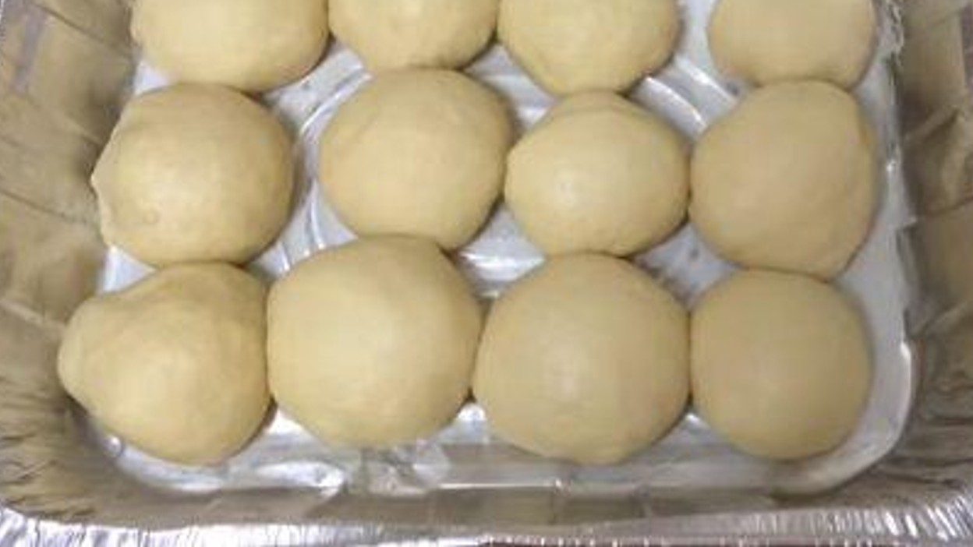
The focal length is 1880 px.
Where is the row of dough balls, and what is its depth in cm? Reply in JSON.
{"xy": [432, 351], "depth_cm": 58.9}
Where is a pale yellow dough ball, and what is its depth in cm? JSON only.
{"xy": [373, 340], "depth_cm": 58.5}
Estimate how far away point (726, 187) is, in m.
0.61
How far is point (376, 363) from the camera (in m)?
0.58
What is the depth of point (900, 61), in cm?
64.9
